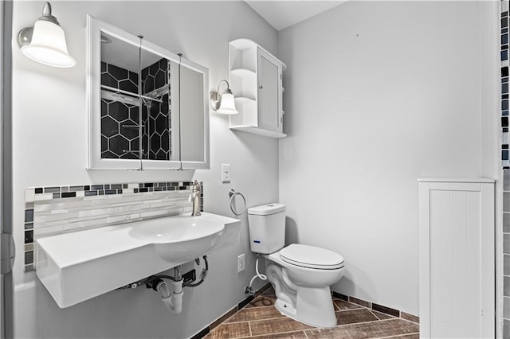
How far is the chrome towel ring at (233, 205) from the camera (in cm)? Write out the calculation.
Endpoints: (233, 188), (236, 216)
Actual size ~ 19.9 cm
Size in pixels = sqrt((236 - 233)**2 + (216 - 188)**2) = 28 px
Focal length ~ 260 px
Depth = focal length * actual size / size in pixels = 260 * 19.9 / 28 = 184.8 cm
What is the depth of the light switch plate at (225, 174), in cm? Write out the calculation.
Endpoints: (225, 163), (225, 183)
Actual size ~ 13.8 cm
Size in pixels = 183 - 163 = 20 px
Depth = focal length * actual size / size in pixels = 260 * 13.8 / 20 = 179.4 cm
